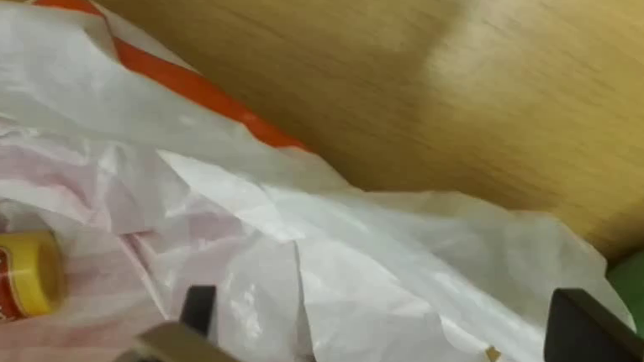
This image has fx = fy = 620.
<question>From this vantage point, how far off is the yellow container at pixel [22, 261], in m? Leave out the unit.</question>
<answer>0.248</answer>
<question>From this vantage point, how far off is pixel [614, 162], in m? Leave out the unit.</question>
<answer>0.266</answer>
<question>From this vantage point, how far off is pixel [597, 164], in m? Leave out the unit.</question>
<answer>0.266</answer>
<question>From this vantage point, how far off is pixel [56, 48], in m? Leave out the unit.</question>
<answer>0.190</answer>
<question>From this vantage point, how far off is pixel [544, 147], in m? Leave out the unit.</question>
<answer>0.261</answer>
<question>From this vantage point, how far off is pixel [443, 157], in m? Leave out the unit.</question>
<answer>0.263</answer>
